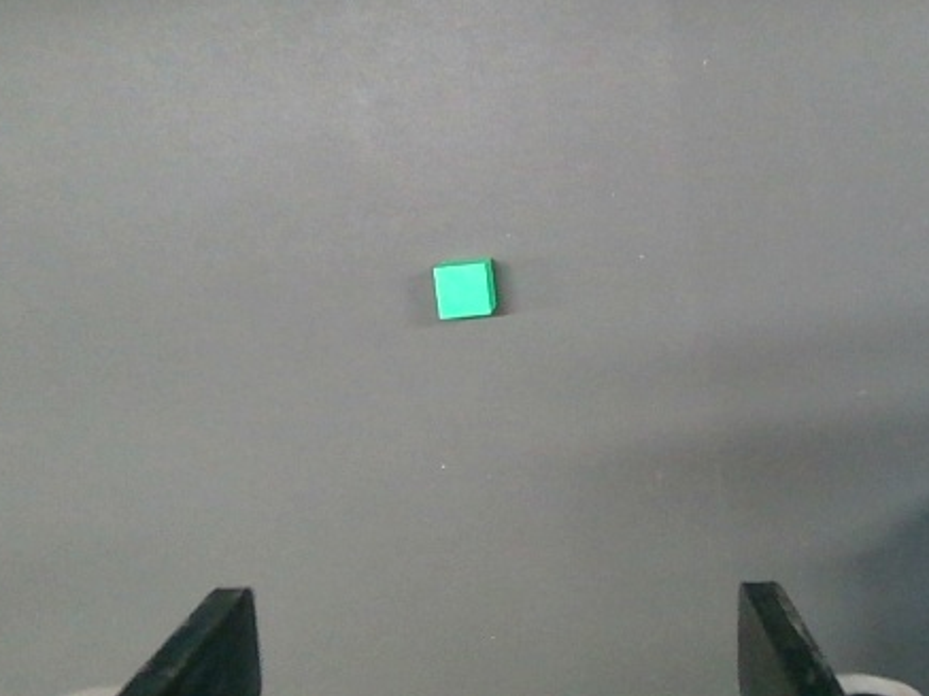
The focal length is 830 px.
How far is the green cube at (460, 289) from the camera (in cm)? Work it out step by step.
True size ≈ 4.0 cm
Edges: (437, 292), (494, 286)
Size in pixels = sqrt((494 - 437)^2 + (292 - 286)^2) = 57 px
Depth = focal length * true size / size in pixels = 830 * 4.0 / 57 = 58.2 cm
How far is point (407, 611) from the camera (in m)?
0.631
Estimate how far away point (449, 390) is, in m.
0.603
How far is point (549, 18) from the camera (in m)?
0.551
